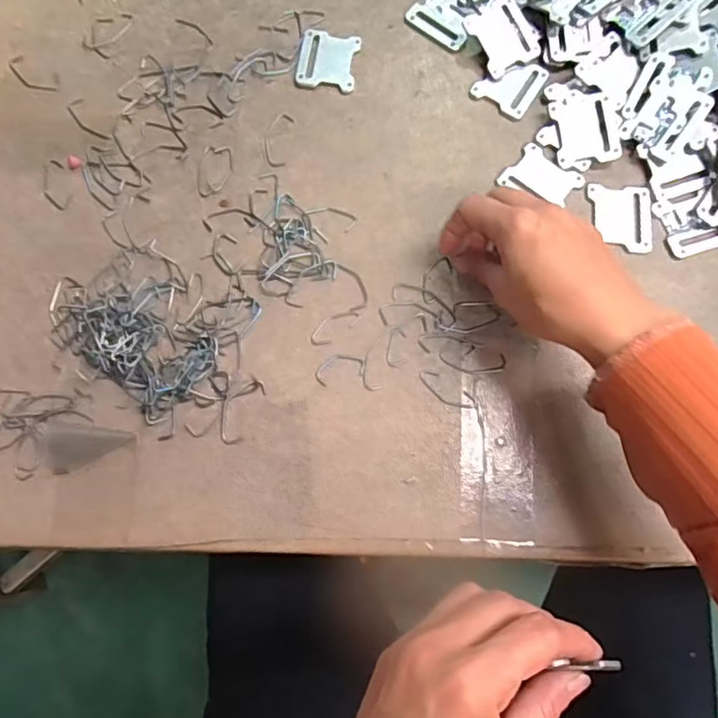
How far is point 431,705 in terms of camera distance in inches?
8.08

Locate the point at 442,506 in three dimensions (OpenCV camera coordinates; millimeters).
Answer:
(51, 90, 345)

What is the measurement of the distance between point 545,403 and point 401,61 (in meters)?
0.278

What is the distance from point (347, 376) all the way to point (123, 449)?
148mm

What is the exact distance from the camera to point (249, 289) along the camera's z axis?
14.92 inches

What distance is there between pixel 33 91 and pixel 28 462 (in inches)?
10.87

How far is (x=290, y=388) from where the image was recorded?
1.187 feet

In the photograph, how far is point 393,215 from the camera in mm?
395

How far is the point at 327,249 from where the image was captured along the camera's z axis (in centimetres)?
38.7

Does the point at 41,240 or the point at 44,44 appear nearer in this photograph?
the point at 41,240

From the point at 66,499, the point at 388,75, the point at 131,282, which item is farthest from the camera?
the point at 388,75

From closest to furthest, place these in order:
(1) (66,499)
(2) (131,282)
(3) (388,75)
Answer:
1. (1) (66,499)
2. (2) (131,282)
3. (3) (388,75)

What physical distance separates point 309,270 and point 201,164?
0.114 m

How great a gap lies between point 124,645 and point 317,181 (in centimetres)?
96.5

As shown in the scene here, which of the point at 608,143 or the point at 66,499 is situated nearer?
the point at 66,499

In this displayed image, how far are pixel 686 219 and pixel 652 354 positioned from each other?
0.190m

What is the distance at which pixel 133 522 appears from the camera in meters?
0.341

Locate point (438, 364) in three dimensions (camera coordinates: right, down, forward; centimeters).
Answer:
(5.2, 0.3, 36.7)

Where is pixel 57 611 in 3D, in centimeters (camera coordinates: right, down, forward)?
(-57.2, 48.0, 106.6)

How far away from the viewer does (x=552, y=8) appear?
41.4cm

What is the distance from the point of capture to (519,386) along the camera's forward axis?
0.364m

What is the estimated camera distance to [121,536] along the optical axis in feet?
1.109

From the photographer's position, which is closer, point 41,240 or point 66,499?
point 66,499
